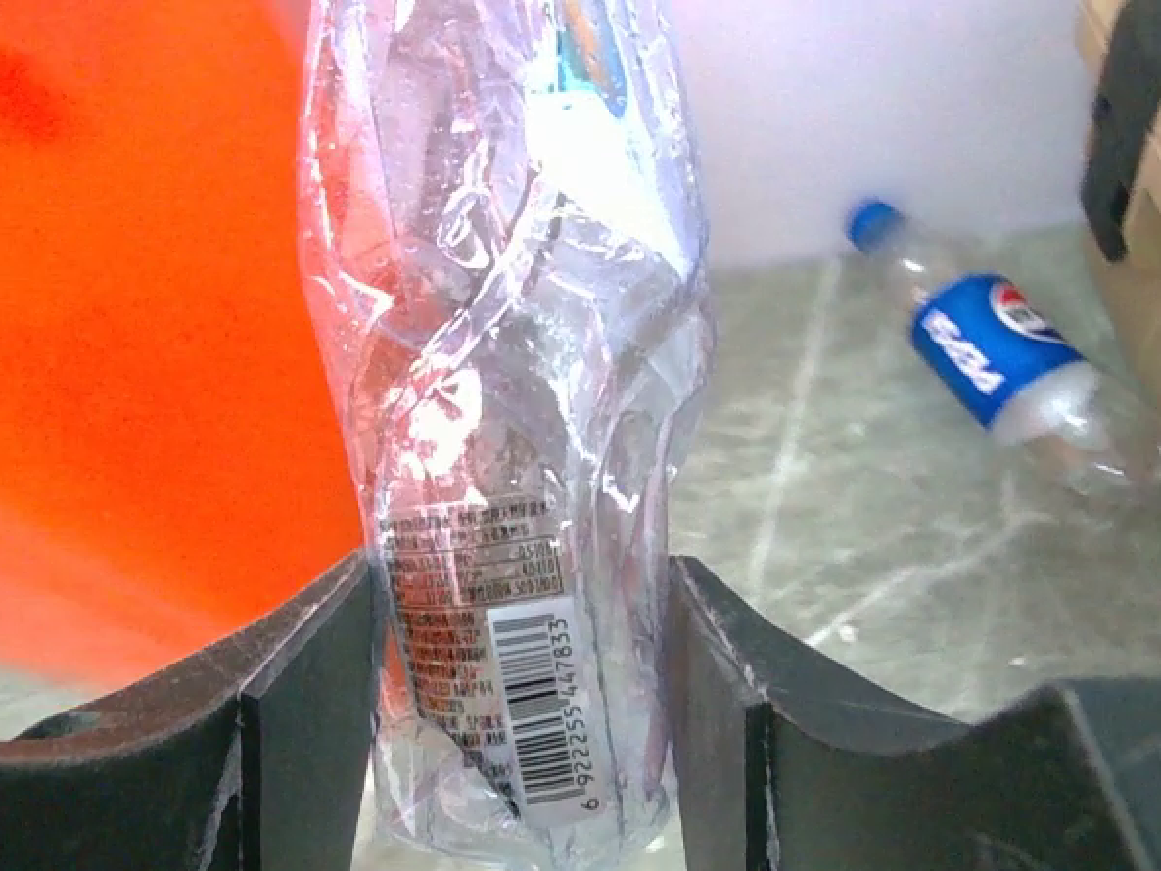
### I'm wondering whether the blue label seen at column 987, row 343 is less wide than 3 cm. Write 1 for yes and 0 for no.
0

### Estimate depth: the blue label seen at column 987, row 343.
42.3 cm.

